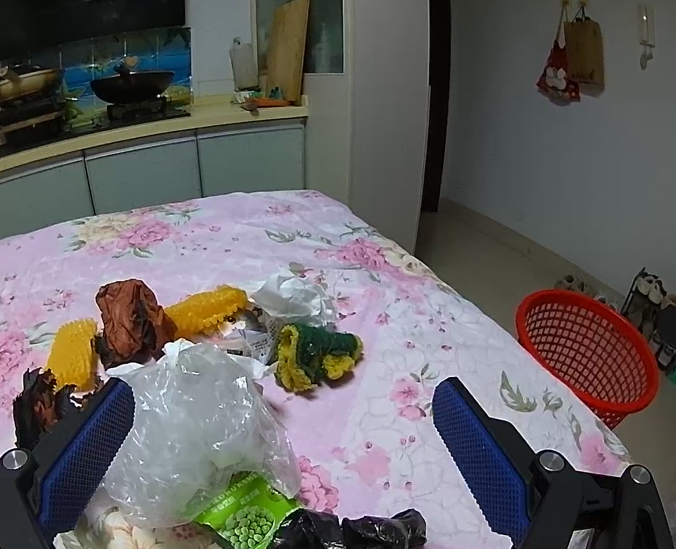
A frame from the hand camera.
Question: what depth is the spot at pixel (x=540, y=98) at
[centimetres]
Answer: 171.0

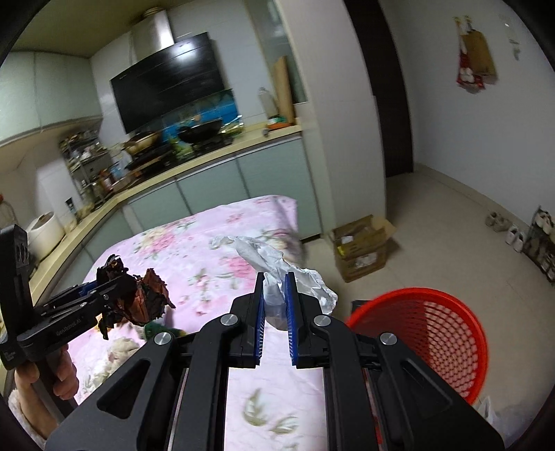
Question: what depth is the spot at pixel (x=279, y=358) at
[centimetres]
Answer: 20.5

